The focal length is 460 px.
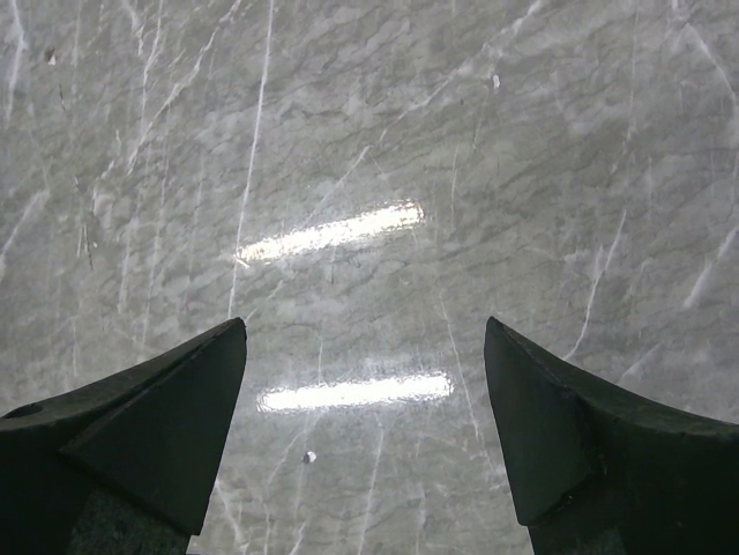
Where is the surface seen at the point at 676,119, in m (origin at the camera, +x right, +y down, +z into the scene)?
(0.150, -0.079, 0.227)

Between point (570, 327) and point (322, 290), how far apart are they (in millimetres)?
153

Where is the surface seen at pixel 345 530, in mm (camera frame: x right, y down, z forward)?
(-22, 171, 303)

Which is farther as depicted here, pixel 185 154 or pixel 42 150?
pixel 42 150

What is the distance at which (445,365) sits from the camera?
27.4cm

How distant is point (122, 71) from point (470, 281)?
1.020ft

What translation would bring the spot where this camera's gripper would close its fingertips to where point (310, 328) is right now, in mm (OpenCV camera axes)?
(-41, 17, 155)

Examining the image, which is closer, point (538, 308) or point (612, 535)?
point (612, 535)

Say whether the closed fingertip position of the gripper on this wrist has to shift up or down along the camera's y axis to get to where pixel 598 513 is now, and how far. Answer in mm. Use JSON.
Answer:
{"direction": "down", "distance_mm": 20}

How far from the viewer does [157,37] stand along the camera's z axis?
335mm

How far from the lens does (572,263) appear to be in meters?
0.247

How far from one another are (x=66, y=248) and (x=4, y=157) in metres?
0.110

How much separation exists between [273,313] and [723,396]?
0.865ft

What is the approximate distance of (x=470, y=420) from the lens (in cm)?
27.0

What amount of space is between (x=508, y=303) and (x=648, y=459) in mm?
206

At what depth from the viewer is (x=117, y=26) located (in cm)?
34.8

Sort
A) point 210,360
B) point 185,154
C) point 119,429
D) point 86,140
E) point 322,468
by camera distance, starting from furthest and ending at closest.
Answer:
point 86,140, point 185,154, point 322,468, point 210,360, point 119,429

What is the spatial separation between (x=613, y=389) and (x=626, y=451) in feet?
0.099

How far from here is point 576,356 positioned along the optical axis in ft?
0.815

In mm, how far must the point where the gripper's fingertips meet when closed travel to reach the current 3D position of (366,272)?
141

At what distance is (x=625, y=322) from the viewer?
240 millimetres

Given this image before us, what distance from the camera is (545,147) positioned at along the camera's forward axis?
249mm

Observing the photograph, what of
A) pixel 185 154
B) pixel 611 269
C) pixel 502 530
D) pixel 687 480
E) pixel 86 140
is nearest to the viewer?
pixel 687 480

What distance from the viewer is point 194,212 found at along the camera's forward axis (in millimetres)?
332

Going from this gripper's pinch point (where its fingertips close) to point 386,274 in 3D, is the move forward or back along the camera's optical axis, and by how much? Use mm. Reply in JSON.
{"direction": "forward", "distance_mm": 134}

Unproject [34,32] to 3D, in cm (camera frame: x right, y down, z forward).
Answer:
(-29.1, -20.4, 37.9)

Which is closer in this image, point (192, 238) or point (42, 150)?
point (192, 238)
